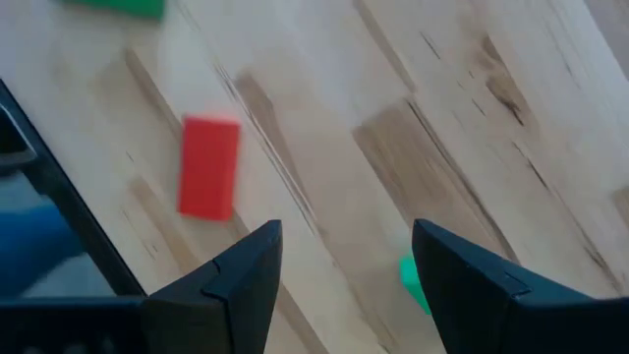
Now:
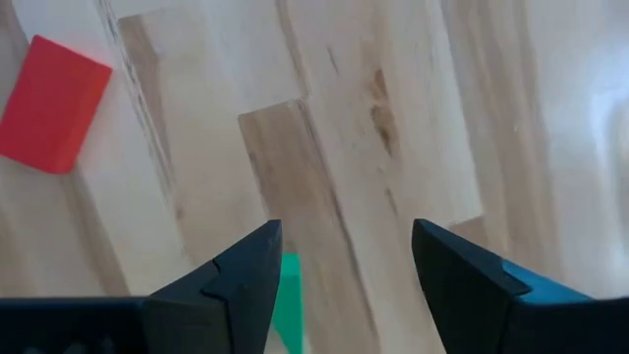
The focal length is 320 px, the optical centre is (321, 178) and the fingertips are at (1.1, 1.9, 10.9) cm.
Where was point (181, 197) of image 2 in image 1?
[319, 218]
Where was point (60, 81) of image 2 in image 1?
[208, 147]
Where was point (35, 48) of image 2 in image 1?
[187, 128]
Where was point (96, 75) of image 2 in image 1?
[231, 133]
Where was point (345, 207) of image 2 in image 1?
[482, 194]
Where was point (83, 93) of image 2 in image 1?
[225, 152]
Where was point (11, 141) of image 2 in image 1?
[189, 203]
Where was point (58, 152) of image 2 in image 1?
[220, 203]
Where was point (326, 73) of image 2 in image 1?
[427, 61]
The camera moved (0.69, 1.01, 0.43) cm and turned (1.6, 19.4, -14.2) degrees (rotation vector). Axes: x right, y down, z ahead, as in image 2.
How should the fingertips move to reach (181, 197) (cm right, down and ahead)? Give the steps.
Same point in image 1: (319, 218)
Lens distortion: small
Without the rotation = (319, 218) rotated by (-1.6, -19.4, 14.2) degrees = (195, 214)
Shift in y = 214 - 197 = 17 px
Pixels from centre = 214 - 178 = 36 px
Depth = (focal length × move down - pixels from centre × move ahead) / shift = (320 × 1.01 - 36 × 0.43) / 17 = (323.2 - 15.48) / 17 = 307.72 / 17 = 18.1 cm
Right of the camera = (x - centre x) × depth / focal length = (181 - 321) × 18.1 / 320 = -7.9 cm
Down from the camera = (y - centre y) × depth / focal length = (197 - 178) × 18.1 / 320 = 1.1 cm
From the fingertips = (right, down, depth) - fingertips = (-7.9, 1.1, 18.1) - (1.1, 1.9, 10.9) = (-9.0, -0.8, 7.2) cm
Would the fingertips close on that exact spot? no
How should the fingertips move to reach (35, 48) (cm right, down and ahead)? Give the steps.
Same point in image 1: (187, 128)
Lens distortion: small
Without the rotation = (187, 128) rotated by (-1.6, -19.4, 14.2) degrees = (56, 73)
Shift in y = 73 - 48 = 25 px
Pixels from centre = 73 - 178 = -105 px
Depth = (focal length × move down - pixels from centre × move ahead) / shift = (320 × 1.01 - (-105) × 0.43) / 25 = (323.2 - (-45.15)) / 25 = 368.35 / 25 = 14.7 cm
Right of the camera ≈ -13.3 cm
Down from the camera ≈ -6.0 cm
From the fingertips = (right, down, depth) - fingertips = (-13.3, -6.0, 14.7) - (1.1, 1.9, 10.9) = (-14.4, -7.9, 3.8) cm
Would the fingertips close on that exact spot? no
